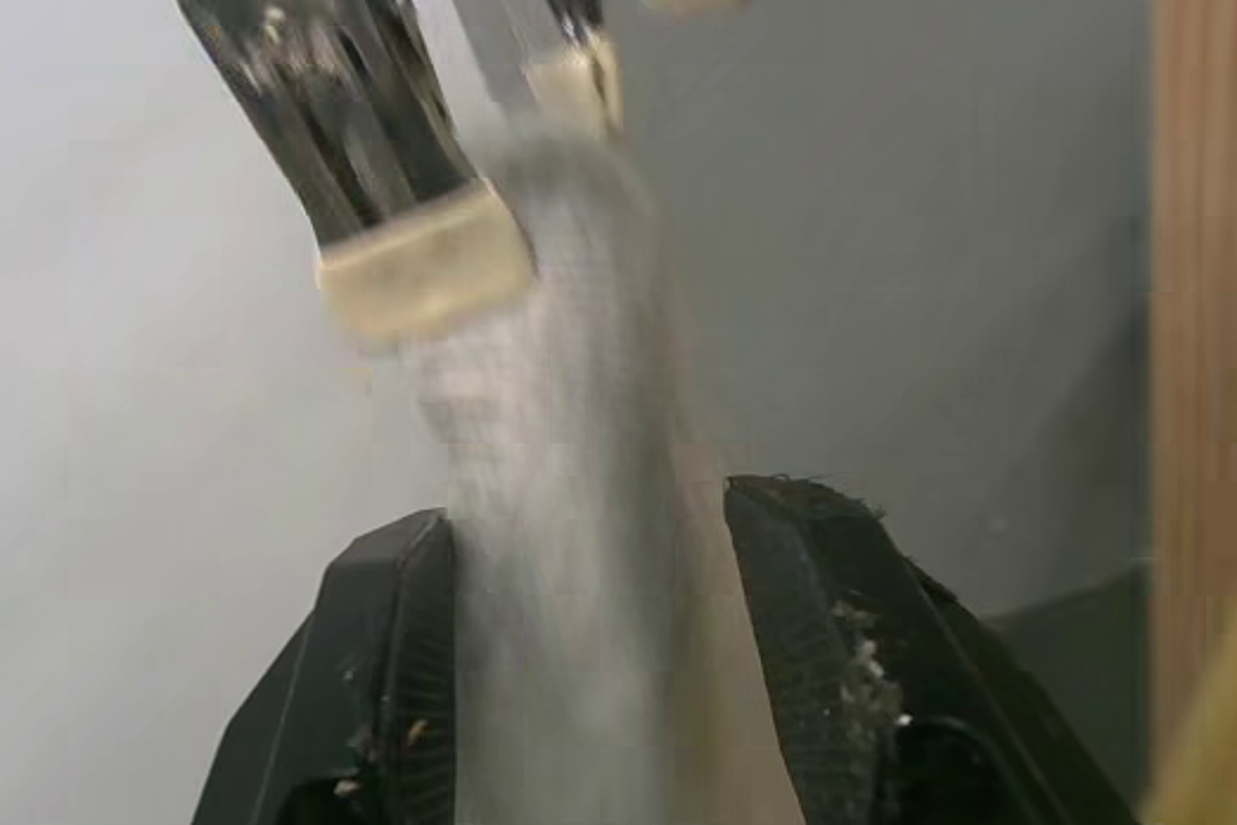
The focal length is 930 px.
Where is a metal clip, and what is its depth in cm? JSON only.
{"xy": [387, 188], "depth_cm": 8.5}
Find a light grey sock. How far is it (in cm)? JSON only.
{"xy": [560, 506], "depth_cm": 9.9}
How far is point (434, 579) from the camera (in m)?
0.094
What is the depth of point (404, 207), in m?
0.086
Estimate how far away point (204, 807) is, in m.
0.065
